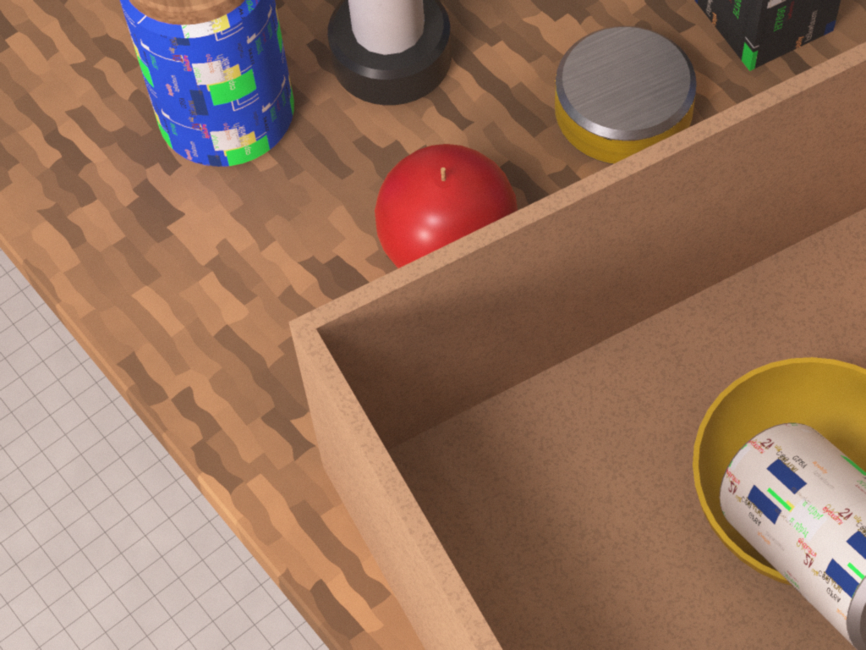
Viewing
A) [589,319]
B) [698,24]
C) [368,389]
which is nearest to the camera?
[368,389]

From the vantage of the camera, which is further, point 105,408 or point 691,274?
point 105,408

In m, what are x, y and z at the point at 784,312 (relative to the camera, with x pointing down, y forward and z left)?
(-0.007, 1.042, -0.203)

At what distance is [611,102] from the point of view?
107.9 cm

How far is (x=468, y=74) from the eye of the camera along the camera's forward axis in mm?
1137

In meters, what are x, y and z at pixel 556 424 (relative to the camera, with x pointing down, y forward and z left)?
(0.056, 1.014, -0.070)

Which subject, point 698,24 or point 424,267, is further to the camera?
point 698,24

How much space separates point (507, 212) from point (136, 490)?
3.668 feet

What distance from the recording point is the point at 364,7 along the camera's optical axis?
1068mm

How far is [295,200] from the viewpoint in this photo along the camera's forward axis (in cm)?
109.7

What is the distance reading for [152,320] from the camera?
3.482ft

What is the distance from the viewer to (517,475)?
1.000 m

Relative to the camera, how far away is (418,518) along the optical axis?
31.90 inches

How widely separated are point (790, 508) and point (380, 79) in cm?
38.5

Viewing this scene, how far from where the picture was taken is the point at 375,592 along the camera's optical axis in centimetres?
97.4

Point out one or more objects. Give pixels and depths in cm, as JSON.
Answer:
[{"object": "can", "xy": [623, 92], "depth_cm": 108.2}]

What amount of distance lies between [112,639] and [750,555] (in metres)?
1.153

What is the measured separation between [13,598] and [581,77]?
1.146 m
